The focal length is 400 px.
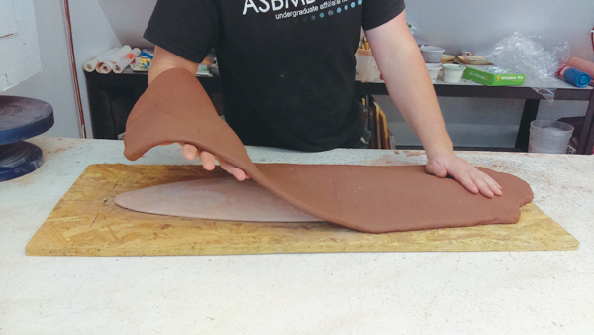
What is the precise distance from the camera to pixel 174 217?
93cm

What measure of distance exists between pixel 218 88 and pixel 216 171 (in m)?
1.31

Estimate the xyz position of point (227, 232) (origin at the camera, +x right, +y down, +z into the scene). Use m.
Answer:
(-0.15, 0.14, 0.87)

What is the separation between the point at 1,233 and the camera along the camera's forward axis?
876 millimetres

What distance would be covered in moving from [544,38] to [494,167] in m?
1.89

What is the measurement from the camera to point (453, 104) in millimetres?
3166

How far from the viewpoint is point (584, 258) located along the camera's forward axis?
0.87 m

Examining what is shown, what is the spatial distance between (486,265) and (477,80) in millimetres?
1903

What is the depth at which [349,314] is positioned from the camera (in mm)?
693

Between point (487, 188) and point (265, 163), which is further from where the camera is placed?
point (265, 163)

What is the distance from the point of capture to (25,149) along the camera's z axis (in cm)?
118

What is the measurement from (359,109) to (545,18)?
5.71 feet

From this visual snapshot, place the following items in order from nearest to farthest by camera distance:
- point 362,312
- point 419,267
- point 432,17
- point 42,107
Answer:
point 362,312 → point 419,267 → point 42,107 → point 432,17

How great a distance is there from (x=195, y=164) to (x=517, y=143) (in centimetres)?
291

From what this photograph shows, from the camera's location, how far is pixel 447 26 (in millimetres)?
2553

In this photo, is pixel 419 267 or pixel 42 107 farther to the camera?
pixel 42 107

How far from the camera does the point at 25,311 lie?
2.21 ft

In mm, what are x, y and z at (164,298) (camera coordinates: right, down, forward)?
(-236, 235, 715)

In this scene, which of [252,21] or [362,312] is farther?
[252,21]

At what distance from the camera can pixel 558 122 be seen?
2719 mm

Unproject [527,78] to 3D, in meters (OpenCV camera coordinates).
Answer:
(1.44, -0.56, 2.51)

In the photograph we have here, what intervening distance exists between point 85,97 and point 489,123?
9.63ft

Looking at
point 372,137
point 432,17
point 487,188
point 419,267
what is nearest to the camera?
point 419,267
